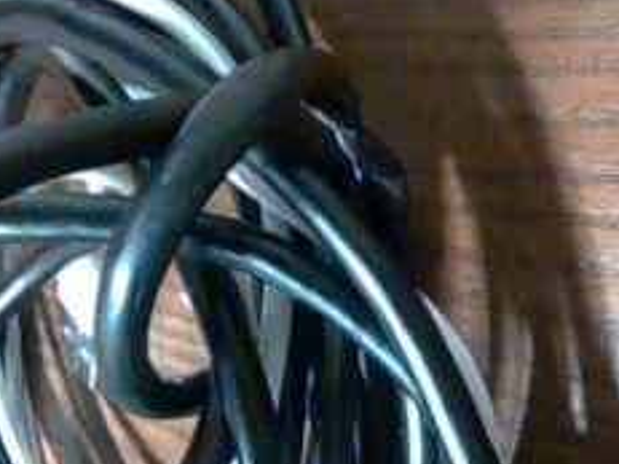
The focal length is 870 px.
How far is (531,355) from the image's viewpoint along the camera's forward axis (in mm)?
94

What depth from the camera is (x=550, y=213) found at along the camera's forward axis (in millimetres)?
91

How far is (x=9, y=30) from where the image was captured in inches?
4.66

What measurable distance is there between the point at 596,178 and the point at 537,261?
0.038 feet

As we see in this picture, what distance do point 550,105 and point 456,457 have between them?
0.038 m

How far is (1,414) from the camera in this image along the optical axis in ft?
0.487

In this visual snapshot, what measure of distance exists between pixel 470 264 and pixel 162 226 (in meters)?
0.036

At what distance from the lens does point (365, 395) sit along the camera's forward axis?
0.337 ft

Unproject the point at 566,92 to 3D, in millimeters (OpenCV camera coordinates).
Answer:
(27, -15, 89)

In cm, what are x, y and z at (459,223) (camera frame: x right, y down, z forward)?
(1.8, -0.1, 10.1)

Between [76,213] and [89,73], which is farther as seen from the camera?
[89,73]

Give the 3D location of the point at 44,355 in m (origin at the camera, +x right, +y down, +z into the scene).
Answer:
(-0.044, 0.021, 0.159)

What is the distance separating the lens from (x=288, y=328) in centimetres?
10.4

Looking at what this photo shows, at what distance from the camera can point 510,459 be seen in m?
0.096

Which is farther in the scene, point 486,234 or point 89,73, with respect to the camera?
point 89,73

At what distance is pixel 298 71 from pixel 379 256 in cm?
2.1

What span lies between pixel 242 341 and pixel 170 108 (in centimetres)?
2.7

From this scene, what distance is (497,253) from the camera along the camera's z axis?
0.097 m

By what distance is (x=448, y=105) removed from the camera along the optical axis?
0.332 ft
